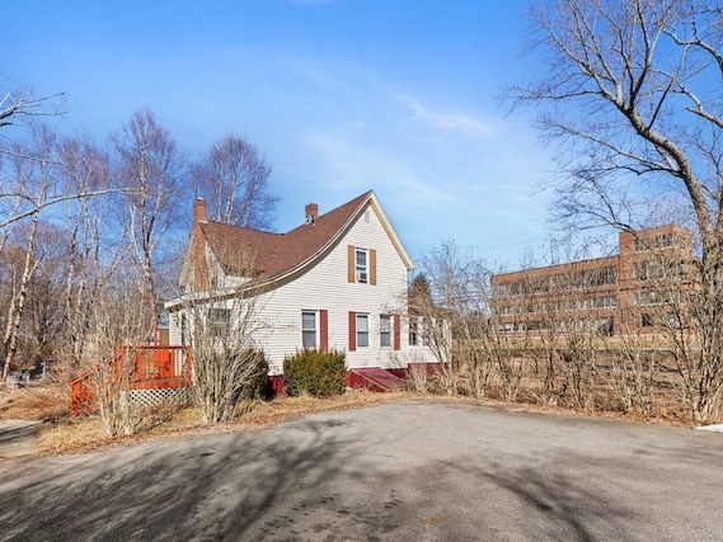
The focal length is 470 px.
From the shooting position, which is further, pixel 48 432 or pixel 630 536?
pixel 48 432

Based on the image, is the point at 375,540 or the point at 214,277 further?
the point at 214,277

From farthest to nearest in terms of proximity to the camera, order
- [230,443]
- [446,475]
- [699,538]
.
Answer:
1. [230,443]
2. [446,475]
3. [699,538]

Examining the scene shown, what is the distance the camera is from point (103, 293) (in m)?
8.39

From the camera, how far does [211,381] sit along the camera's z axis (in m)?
9.25

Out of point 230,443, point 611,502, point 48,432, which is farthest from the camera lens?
point 48,432

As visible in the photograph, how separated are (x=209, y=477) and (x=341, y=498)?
179 centimetres

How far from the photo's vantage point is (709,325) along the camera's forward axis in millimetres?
8579

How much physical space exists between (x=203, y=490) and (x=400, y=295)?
1348cm

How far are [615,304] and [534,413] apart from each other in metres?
2.85

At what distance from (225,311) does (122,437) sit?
9.78ft

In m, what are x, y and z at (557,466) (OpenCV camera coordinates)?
(2.36, 2.37, 5.76)

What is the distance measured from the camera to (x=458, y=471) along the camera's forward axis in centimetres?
560

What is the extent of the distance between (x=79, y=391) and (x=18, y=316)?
13.5m

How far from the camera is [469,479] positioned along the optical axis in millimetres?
5279

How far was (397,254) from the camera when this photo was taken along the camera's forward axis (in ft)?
63.4

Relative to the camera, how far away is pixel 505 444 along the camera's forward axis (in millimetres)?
6983

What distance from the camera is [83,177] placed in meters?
24.1

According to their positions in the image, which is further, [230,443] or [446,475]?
[230,443]

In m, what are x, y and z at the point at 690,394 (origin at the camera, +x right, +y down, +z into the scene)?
(6.08, 2.28, 8.90)

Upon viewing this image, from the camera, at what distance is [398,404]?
462 inches

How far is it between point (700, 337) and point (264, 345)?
10.9 meters

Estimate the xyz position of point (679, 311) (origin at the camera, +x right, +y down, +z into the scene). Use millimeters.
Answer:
(5786, 742, 8768)
